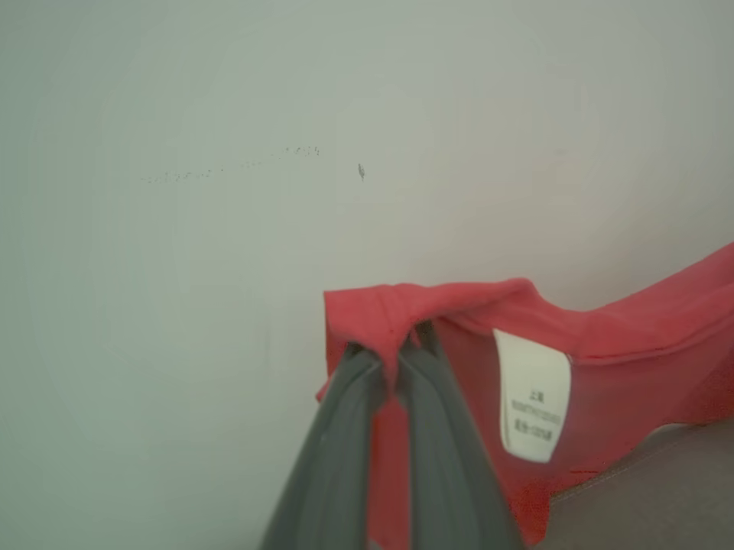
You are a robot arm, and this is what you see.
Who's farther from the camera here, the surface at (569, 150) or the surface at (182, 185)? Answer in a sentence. The surface at (569, 150) lies farther out.
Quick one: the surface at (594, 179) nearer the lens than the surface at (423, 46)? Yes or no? No
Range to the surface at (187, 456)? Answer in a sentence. That's 294mm.
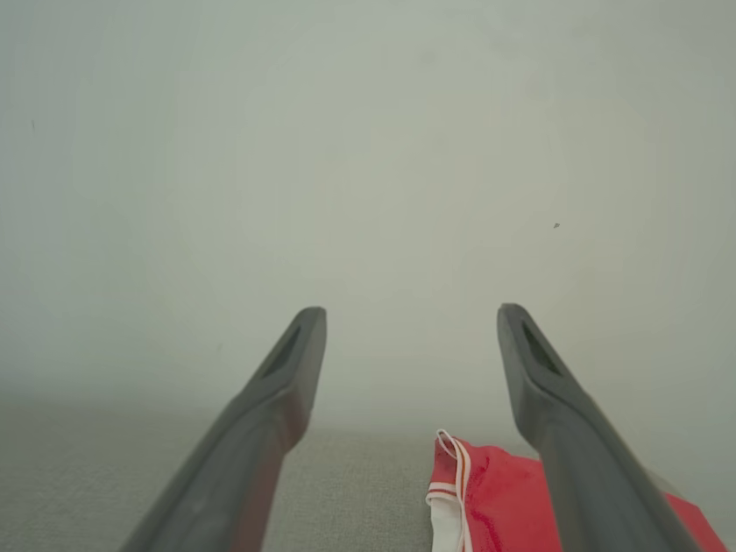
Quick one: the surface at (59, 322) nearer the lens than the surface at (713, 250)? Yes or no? No
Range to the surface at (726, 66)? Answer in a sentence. That's 426mm.
